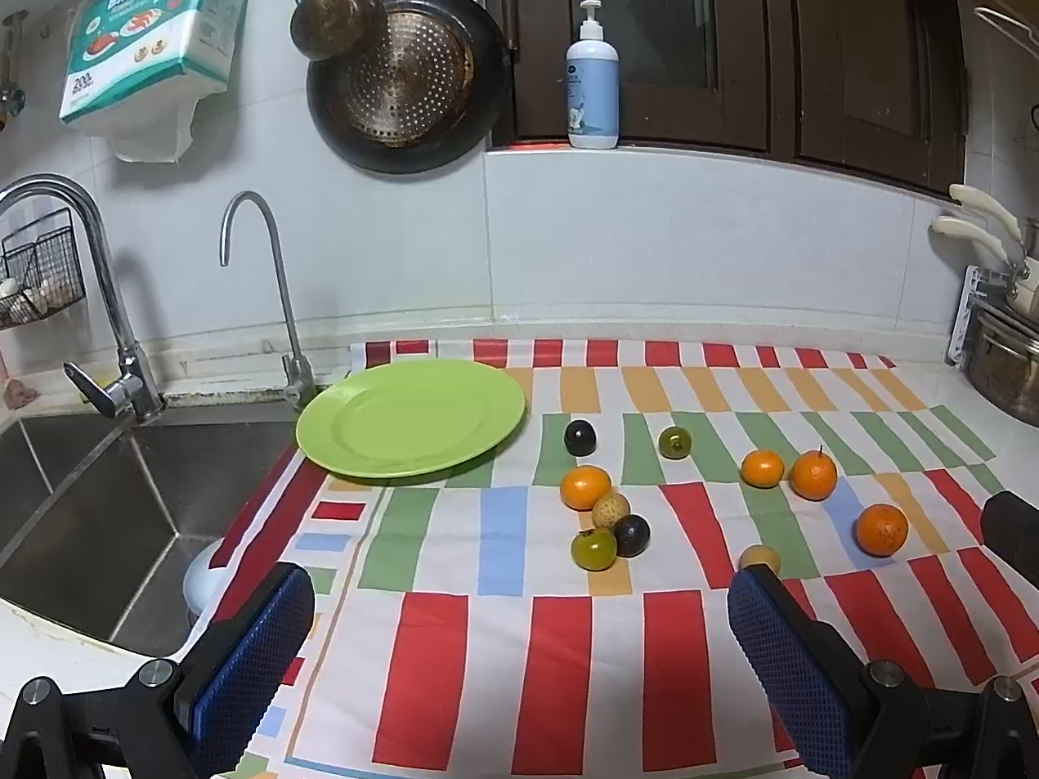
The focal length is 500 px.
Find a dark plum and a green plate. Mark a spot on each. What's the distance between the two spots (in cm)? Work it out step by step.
Dark plum: pixel (580, 436), depth ≈ 41.5 cm
Green plate: pixel (413, 419), depth ≈ 47.8 cm
Offset in the image plane ≈ 15.4 cm
Depth offset = 47.8 - 41.5 = 6.3 cm
Straight-line distance = √(offset in the image plane² + depth offset²) = √(15.4² + 6.3²) = 16.6 cm
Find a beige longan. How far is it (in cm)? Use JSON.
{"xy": [611, 508], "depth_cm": 33.3}
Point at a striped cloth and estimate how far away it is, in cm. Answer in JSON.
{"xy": [552, 655], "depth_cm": 25.7}
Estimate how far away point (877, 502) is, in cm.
34.1
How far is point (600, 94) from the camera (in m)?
0.467
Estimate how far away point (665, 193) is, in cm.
51.8
